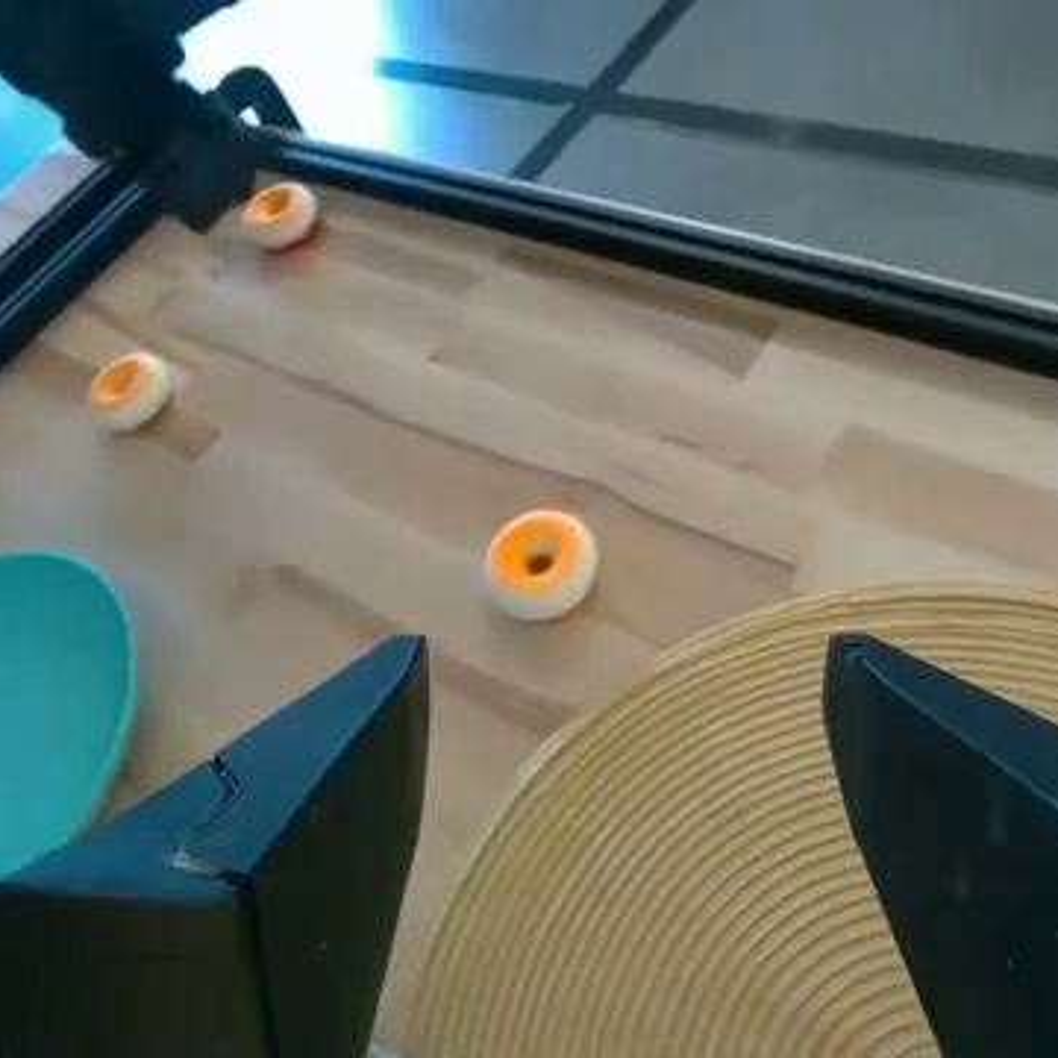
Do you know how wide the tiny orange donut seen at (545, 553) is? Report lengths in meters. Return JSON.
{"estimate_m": 0.046}
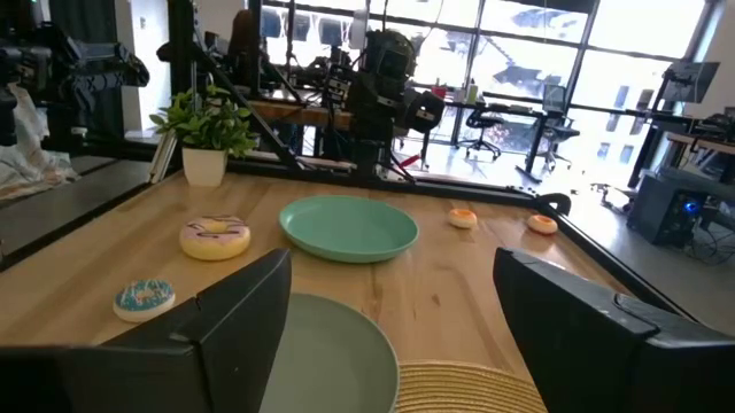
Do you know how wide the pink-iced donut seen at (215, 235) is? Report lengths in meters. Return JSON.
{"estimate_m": 0.078}
